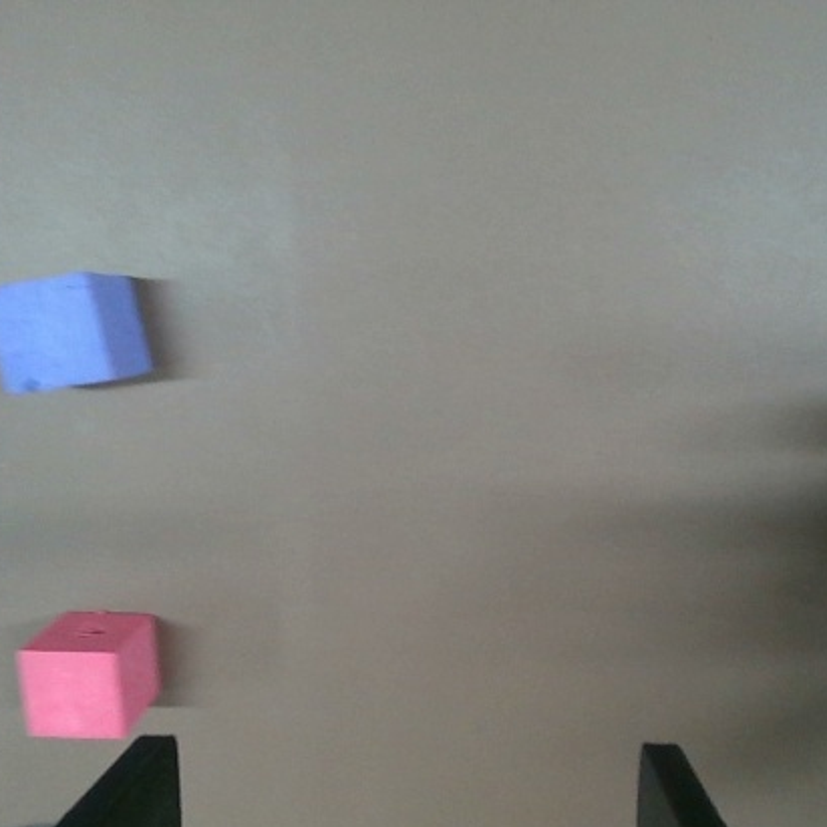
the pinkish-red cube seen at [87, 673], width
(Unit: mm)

Best guess: 84 millimeters.

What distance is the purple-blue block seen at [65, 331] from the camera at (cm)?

That's 42.5 centimeters.

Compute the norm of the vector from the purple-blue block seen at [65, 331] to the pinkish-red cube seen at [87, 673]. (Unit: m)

~0.206 meters

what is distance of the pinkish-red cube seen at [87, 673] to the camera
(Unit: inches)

Maybe 18.7 inches.

